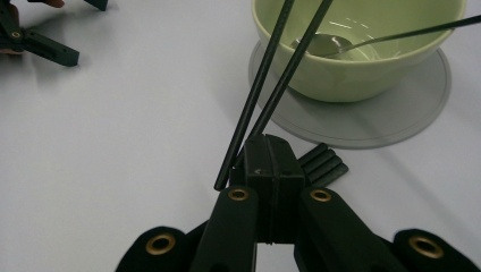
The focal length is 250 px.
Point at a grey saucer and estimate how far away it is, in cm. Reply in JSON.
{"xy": [371, 122], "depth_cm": 17.8}
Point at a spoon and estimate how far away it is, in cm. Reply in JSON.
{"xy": [328, 45], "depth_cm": 20.2}
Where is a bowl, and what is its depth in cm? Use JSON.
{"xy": [347, 78], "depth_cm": 13.7}
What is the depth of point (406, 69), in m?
0.137
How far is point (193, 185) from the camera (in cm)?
17.7
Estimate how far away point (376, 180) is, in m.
0.162
